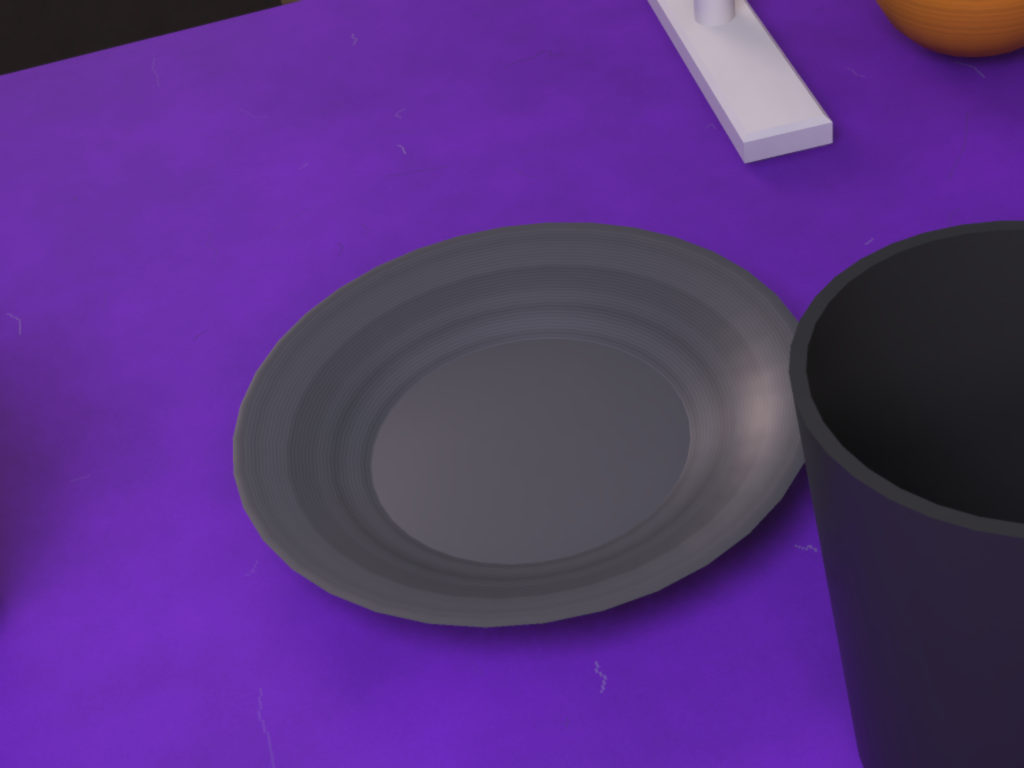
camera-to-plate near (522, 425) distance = 16.8 inches
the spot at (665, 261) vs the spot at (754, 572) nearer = the spot at (754, 572)
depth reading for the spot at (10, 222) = 21.5 inches
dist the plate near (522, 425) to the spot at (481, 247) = 2.6 inches
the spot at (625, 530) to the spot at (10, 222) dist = 10.8 inches
